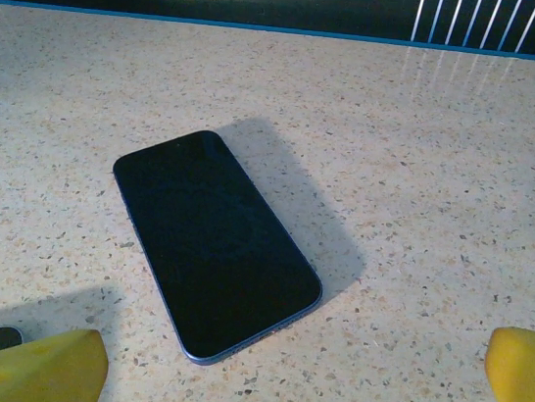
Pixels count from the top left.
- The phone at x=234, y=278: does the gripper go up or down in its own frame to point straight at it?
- It's down in the gripper's frame.
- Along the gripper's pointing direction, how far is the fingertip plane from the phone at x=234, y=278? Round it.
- That'd be 8 centimeters.
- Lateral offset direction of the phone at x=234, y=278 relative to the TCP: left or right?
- Pretty sure it's left.
